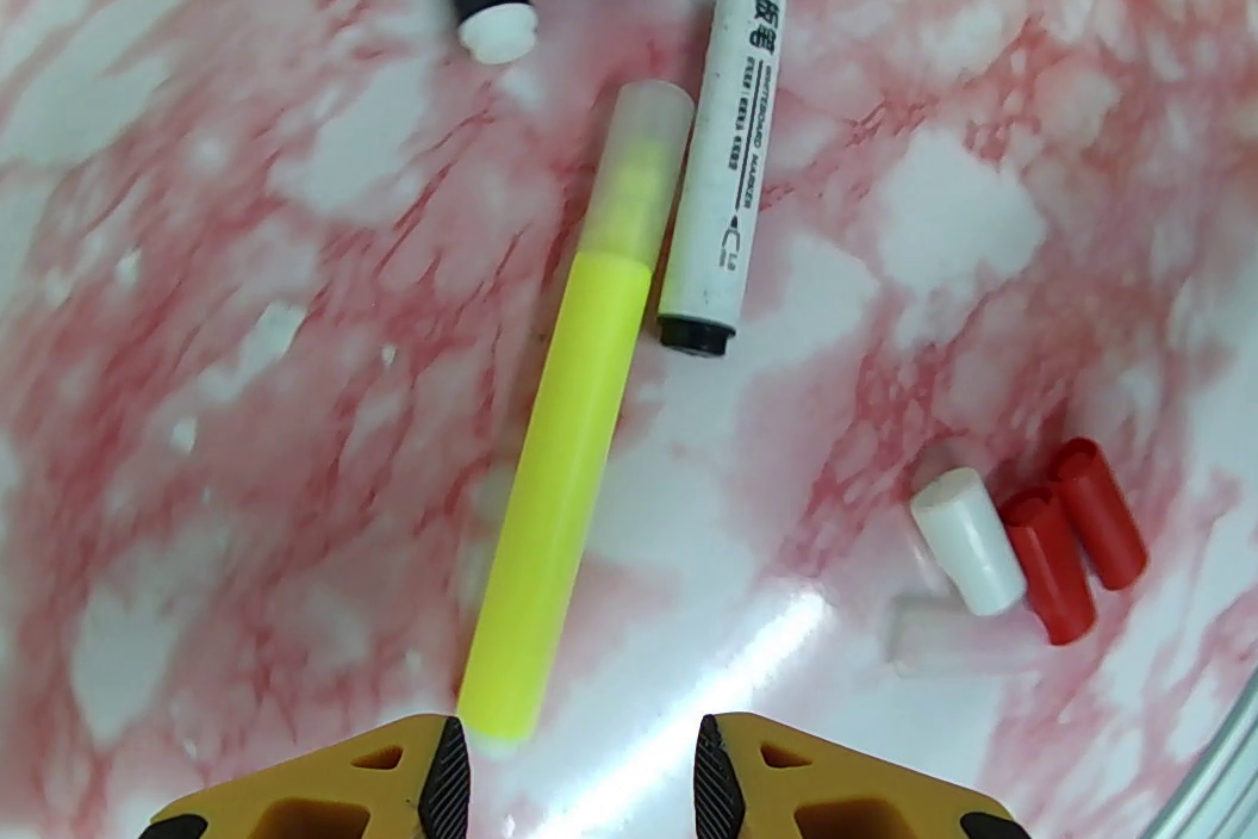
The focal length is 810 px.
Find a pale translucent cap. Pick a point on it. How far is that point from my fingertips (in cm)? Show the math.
Where the fingertips would meet: pixel (536, 721), depth ≈ 9.2 cm
Pale translucent cap: pixel (629, 200), depth ≈ 14.7 cm
Forward = object depth - fingertip depth = 14.7 - 9.2 = 5.5 cm
Right of the fingertips ≈ 1.5 cm
Down from the fingertips ≈ -7.3 cm
Total distance = sqrt(forward^2 + right^2 + down^2) = sqrt(5.5^2 + 1.5^2 + (-7.3)^2) = 9.3 cm
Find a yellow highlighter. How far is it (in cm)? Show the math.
Pixel: (560, 467)
Edges: (535, 399), (616, 420)
Apparent span = sqrt((616 - 535)^2 + (420 - 399)^2) = 84 px
Physical span ≈ 1.5 cm
Depth = focal length * physical span / apparent span = 810 * 1.5 / 84 = 14.5 cm
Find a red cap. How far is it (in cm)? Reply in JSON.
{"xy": [1037, 527], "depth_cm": 15.0}
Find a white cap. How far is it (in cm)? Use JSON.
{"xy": [958, 519], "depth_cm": 15.1}
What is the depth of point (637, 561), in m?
0.16
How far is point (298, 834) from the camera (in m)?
0.07
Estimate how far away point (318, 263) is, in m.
0.15
